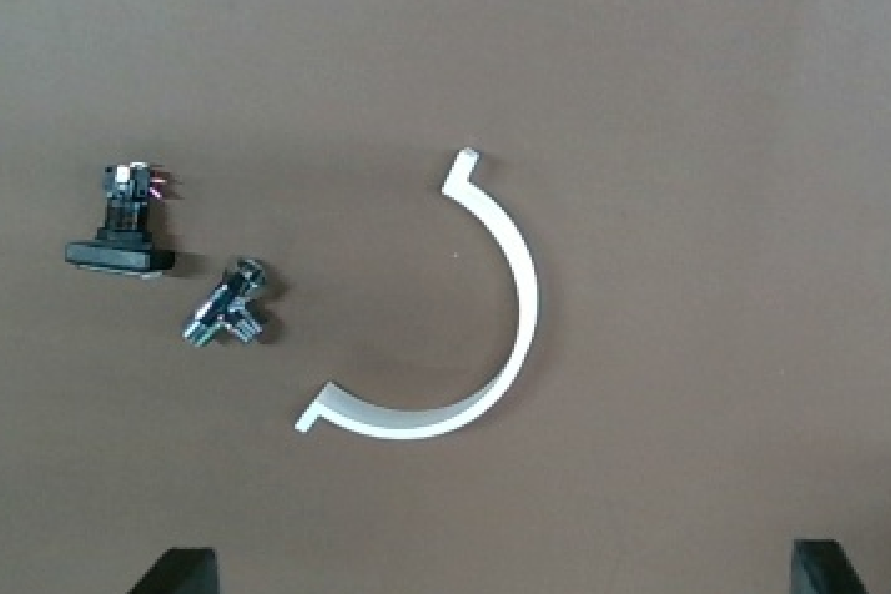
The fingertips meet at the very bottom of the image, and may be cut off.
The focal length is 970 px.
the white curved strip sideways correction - 131 mm left
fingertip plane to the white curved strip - 397 mm
